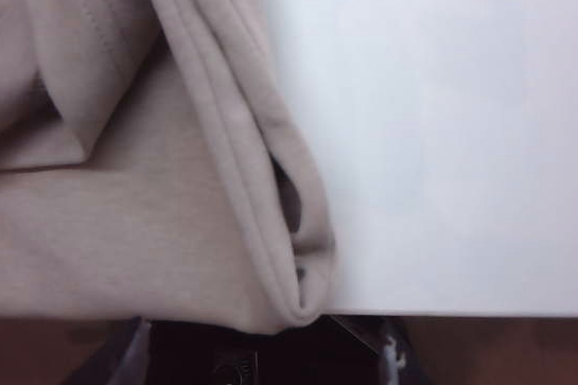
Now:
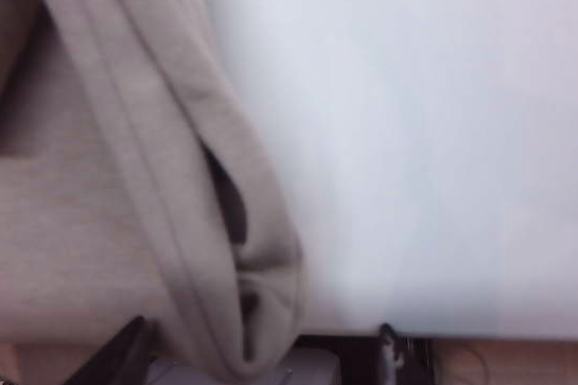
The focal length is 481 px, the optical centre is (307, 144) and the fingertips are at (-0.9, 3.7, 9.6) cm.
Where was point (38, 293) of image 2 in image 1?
[122, 276]
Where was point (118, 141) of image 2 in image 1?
[220, 152]
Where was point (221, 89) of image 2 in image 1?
[290, 120]
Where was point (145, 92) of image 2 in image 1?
[239, 121]
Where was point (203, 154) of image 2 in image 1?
[272, 164]
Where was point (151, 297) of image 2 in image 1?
[213, 278]
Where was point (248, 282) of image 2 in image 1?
[298, 260]
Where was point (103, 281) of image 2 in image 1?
[173, 268]
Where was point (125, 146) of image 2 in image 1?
[225, 155]
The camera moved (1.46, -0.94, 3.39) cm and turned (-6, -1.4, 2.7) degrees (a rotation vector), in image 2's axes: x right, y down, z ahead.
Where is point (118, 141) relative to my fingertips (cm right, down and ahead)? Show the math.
In image 1: (220, 152)
Lens distortion: small
Corrected for the turn = (220, 152) rotated by (6, 1.4, -2.7) degrees = (231, 105)
Shift in x = 231 - 118 = 113 px
Pixels from centre = 231 - 307 = -76 px
Depth = (focal length * move right - pixels from centre * move ahead) / shift = (481 * 1.46 - (-76) * 3.39) / 113 = (702.26 - (-257.64)) / 113 = 959.9 / 113 = 8.5 cm
Right of the camera = (x - centre x) * depth / focal length = (118 - 307) * 8.5 / 481 = -3.3 cm
Down from the camera = (y - centre y) * depth / focal length = (141 - 144) * 8.5 / 481 = -0.1 cm
From the fingertips = (right, down, depth) - fingertips = (-3.3, -0.1, 8.5) - (-0.9, 3.7, 9.6) = (-2.4, -3.8, -1.1) cm
Would the fingertips close on that exact spot? no
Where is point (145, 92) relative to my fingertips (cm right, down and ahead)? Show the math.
In image 1: (239, 121)
Lens distortion: small
Corrected for the turn = (239, 121) rotated by (6, 1.4, -2.7) degrees = (248, 73)
Shift in x = 248 - 145 = 103 px
Pixels from centre = 248 - 307 = -59 px
Depth = (focal length * move right - pixels from centre * move ahead) / shift = (481 * 1.46 - (-59) * 3.39) / 103 = (702.26 - (-200.01)) / 103 = 902.27 / 103 = 8.8 cm
Right of the camera = (x - centre x) * depth / focal length = (145 - 307) * 8.8 / 481 = -3.0 cm
Down from the camera = (y - centre y) * depth / focal length = (92 - 144) * 8.8 / 481 = -1.0 cm
From the fingertips = (right, down, depth) - fingertips = (-3.0, -1.0, 8.8) - (-0.9, 3.7, 9.6) = (-2.1, -4.7, -0.8) cm
Would the fingertips close on that exact spot? no
